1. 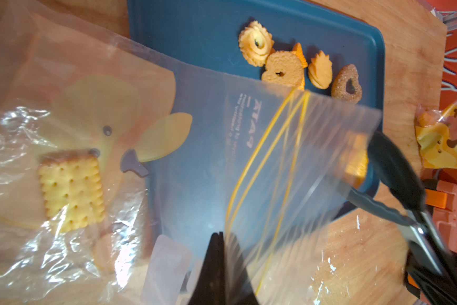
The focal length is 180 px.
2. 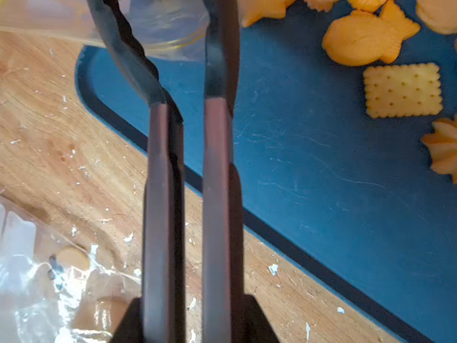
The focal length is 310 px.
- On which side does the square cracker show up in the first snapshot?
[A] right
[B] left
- B
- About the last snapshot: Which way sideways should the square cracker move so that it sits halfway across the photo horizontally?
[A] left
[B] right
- A
